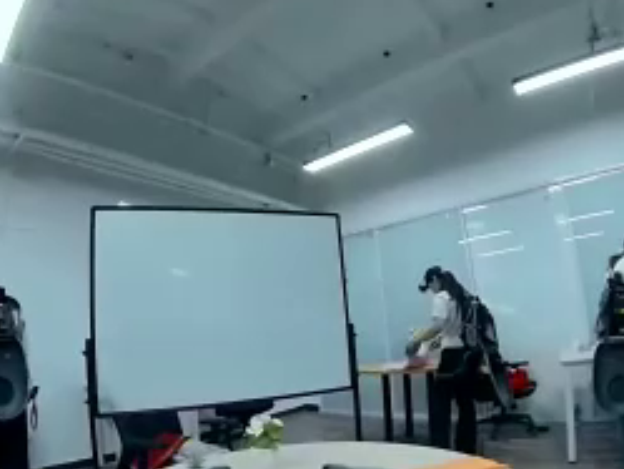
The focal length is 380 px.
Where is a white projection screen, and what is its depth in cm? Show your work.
Pixel: (216, 307)
Endpoints: (91, 313), (347, 313)
Apparent span = 347 − 91 = 256 px
True span ≈ 117.9 cm
Depth = focal length × true span ÷ apparent span = 380 × 117.9 ÷ 256 = 175.0 cm
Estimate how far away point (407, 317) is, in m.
4.337
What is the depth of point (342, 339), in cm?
183.3
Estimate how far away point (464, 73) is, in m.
3.396
